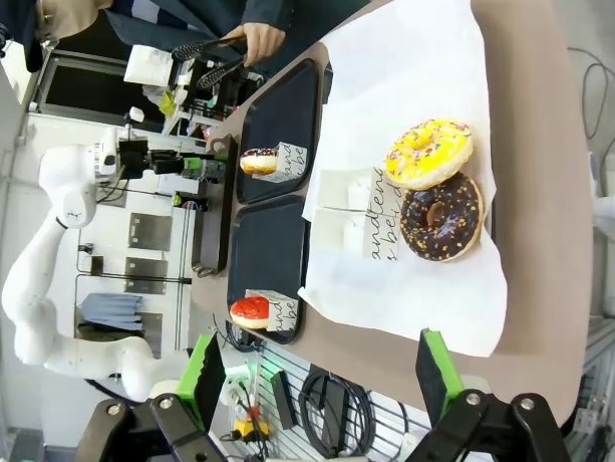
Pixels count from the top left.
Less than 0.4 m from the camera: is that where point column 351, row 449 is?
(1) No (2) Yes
1
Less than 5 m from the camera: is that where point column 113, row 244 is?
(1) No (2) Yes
2
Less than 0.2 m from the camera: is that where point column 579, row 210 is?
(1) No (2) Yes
1
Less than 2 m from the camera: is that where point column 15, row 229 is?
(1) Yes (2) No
2
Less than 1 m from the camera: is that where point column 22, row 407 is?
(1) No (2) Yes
1
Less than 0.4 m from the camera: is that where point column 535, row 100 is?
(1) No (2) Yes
2
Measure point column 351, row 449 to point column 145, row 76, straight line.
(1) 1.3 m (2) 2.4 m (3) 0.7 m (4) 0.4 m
2
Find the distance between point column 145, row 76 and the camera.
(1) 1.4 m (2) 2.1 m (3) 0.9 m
2
